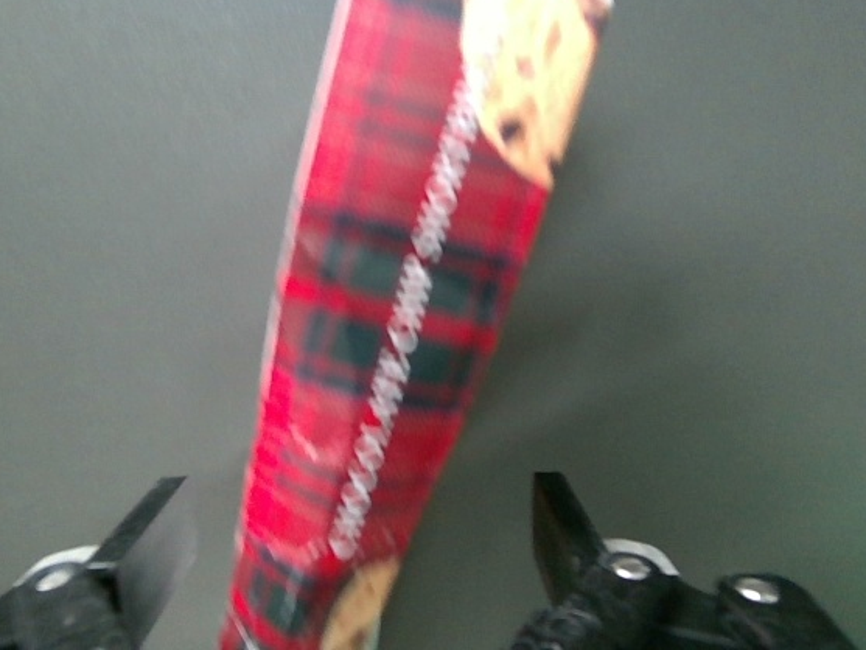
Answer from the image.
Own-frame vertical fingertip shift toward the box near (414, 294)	up
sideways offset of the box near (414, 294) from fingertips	right: 14 millimeters
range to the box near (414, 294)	110 millimeters
